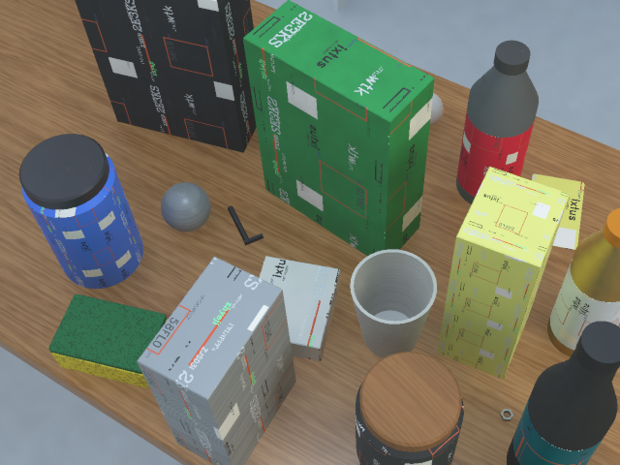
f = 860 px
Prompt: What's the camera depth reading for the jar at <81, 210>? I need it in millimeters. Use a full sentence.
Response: Seen from the camera, the jar at <81, 210> lies at a depth of 751 mm.

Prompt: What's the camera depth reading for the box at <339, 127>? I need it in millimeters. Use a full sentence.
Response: Seen from the camera, the box at <339, 127> lies at a depth of 731 mm.

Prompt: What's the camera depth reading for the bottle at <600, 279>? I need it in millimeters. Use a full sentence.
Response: Seen from the camera, the bottle at <600, 279> lies at a depth of 687 mm.

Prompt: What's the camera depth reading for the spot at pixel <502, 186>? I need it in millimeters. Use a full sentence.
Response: Seen from the camera, the spot at pixel <502, 186> lies at a depth of 662 mm.

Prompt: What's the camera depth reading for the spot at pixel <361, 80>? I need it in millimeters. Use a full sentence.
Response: Seen from the camera, the spot at pixel <361, 80> lies at a depth of 701 mm.

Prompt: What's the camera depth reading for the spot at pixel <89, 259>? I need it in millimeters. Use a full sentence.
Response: Seen from the camera, the spot at pixel <89, 259> lies at a depth of 807 mm.

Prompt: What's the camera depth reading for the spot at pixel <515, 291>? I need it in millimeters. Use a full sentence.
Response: Measured from the camera, the spot at pixel <515, 291> is 660 mm away.

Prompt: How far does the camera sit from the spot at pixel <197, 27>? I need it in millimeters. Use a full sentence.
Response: In this image, the depth of the spot at pixel <197, 27> is roughly 806 mm.

